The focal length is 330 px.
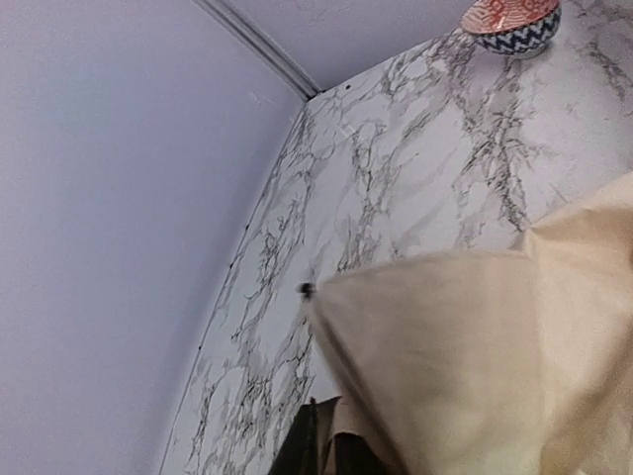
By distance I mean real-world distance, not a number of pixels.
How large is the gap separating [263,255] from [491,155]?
29.4 centimetres

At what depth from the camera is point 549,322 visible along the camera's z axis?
169mm

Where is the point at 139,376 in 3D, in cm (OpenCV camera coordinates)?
(-25.2, 18.2, 39.0)

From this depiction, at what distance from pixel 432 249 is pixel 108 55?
530mm

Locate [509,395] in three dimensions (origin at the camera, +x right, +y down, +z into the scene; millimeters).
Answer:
(110, 89, 162)

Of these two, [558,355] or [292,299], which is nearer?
[558,355]

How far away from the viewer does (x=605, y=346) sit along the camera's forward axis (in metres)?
0.136

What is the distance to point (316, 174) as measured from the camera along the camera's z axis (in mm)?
439

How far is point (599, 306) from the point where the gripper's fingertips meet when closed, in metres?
0.173

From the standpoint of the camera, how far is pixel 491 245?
218mm

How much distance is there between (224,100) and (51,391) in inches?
20.75

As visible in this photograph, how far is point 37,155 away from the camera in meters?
0.319

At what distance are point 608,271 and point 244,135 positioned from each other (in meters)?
0.555

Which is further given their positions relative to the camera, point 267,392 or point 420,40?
point 420,40

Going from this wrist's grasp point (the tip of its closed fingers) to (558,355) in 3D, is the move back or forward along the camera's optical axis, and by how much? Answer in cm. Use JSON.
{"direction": "forward", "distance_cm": 6.4}

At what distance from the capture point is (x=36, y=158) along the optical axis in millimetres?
318

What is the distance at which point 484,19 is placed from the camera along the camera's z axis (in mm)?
294

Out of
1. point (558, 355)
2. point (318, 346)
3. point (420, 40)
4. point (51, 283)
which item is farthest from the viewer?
point (420, 40)

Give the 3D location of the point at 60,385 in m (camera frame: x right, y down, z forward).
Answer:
(-0.336, 0.181, 0.311)

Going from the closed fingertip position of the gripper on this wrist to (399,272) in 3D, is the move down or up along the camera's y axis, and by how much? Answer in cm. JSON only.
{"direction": "up", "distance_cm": 3.1}

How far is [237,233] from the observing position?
527mm

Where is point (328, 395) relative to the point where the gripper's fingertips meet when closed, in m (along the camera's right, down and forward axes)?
(0.004, 0.067, 0.156)

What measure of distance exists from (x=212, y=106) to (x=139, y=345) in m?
0.398

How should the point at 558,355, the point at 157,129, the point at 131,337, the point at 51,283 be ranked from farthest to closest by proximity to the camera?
the point at 157,129, the point at 131,337, the point at 51,283, the point at 558,355

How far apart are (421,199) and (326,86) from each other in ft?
1.595

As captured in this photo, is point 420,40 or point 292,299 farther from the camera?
point 420,40

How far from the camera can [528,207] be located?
0.686ft
